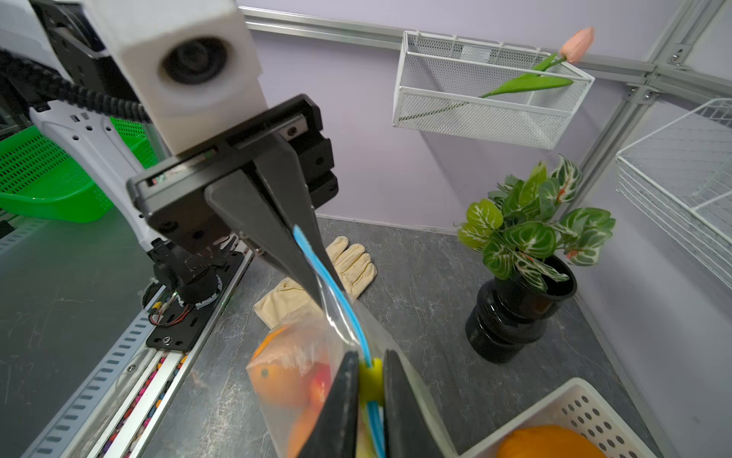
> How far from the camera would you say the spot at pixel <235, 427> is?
approximately 13.7 inches
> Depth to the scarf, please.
This photo doesn't show any scarf.
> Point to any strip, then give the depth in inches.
<336, 293>, 4.1 inches
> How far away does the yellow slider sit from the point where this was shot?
approximately 3.3 inches
